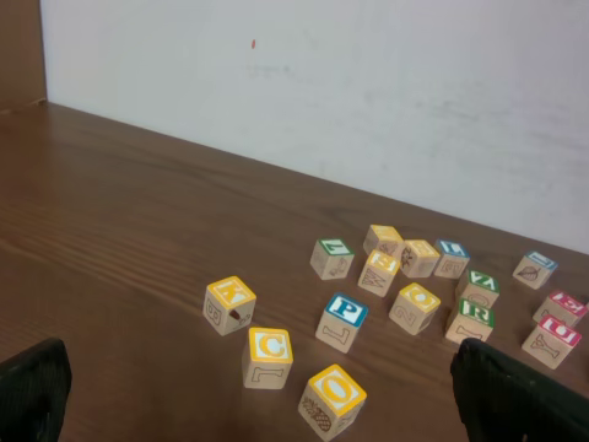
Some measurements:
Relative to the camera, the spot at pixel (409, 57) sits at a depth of 54 centimetres.
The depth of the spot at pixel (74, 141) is 55 centimetres.
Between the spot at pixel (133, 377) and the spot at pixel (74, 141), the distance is 42 centimetres.
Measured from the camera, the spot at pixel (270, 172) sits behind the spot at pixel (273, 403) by 33 centimetres.
